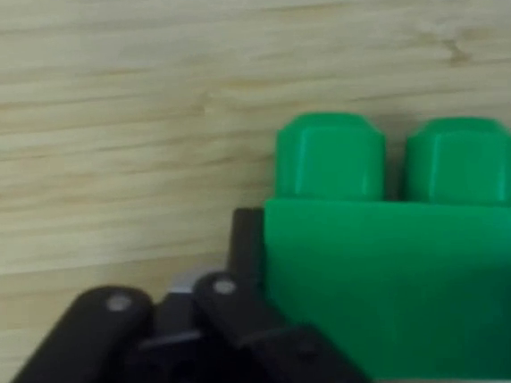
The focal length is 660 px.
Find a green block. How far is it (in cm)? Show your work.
Position in the image: (415, 278)
Endpoints: (405, 377), (408, 143)
Span in the image = √((408 - 405)² + (377 - 143)²) = 234 px
True span ≈ 5.3 cm
Depth = focal length × true span / span in the image = 660 × 5.3 / 234 = 14.9 cm
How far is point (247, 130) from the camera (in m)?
0.173
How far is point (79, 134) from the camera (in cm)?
17.0
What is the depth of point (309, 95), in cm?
17.4
